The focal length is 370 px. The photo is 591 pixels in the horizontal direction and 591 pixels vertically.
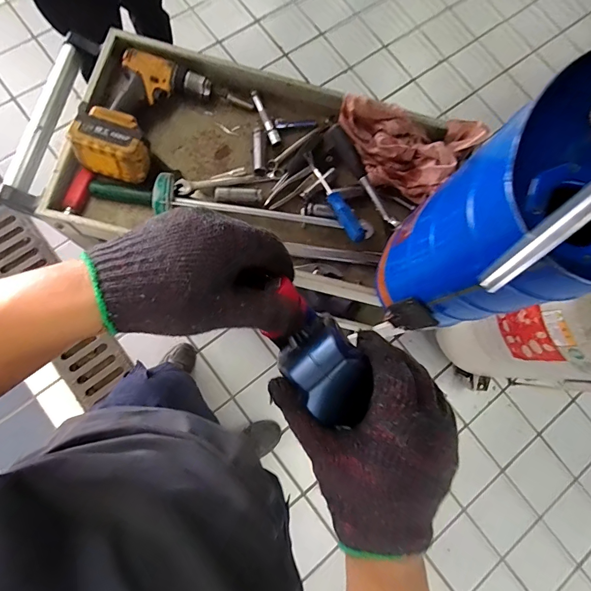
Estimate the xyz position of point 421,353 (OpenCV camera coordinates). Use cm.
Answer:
(48.4, 22.2, 143.8)

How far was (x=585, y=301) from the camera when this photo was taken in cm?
77.7

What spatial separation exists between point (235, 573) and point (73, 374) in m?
1.25

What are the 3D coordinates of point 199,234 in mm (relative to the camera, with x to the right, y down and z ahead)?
(-64, -41, 250)

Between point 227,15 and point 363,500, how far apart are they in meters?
2.03

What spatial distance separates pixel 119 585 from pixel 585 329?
0.92 metres

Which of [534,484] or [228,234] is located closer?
[228,234]

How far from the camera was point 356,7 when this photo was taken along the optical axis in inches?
71.51

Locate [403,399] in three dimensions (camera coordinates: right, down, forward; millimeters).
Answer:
(68, 66, 238)

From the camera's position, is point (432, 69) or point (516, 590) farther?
point (432, 69)

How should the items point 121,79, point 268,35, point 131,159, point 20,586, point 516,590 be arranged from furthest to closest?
point 268,35
point 516,590
point 121,79
point 131,159
point 20,586

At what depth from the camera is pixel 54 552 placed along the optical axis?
20.8 centimetres

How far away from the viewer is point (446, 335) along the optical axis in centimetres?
133.3

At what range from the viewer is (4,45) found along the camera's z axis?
1.56 meters

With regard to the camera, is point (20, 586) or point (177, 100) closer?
point (20, 586)

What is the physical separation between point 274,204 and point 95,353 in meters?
1.01

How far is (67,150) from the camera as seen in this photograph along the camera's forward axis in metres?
0.60

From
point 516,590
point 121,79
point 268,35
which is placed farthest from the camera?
point 268,35

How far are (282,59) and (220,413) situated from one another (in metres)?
1.51

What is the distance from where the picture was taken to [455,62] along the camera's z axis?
179.5 centimetres

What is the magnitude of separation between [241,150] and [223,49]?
125.3 cm

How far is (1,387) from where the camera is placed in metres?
0.27

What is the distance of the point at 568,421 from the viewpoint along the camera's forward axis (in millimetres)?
1449
